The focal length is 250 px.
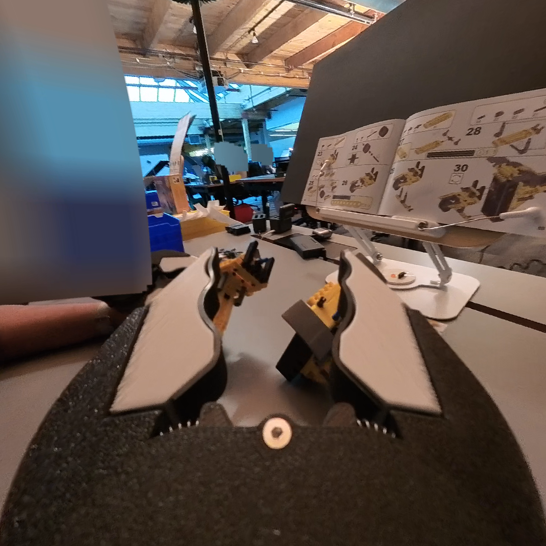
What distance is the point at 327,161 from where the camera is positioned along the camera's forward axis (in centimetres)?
44.5

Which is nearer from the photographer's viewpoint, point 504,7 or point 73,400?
point 73,400

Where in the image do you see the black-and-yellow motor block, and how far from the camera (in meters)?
(310,340), 0.173 meters

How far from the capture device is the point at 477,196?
0.248 meters

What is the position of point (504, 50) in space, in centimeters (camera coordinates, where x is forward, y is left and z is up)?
(23.9, -22.9, 21.9)

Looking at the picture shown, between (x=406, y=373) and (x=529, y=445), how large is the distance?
23.6 cm

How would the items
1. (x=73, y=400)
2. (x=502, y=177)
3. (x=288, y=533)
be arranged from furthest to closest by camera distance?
(x=502, y=177) > (x=73, y=400) > (x=288, y=533)

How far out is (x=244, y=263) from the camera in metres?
0.287

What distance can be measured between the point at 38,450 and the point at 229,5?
6257 millimetres

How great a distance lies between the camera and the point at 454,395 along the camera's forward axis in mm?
61

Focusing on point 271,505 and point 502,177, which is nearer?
point 271,505

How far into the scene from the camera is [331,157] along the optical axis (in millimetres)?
444

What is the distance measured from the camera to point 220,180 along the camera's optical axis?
4.422 m

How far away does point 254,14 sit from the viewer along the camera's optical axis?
13.454ft

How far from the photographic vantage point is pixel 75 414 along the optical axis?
0.060m

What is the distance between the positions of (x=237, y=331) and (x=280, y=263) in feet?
0.847

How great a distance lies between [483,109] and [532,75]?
0.038m

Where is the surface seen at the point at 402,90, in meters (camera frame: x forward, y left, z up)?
(0.331, -0.175, 0.245)
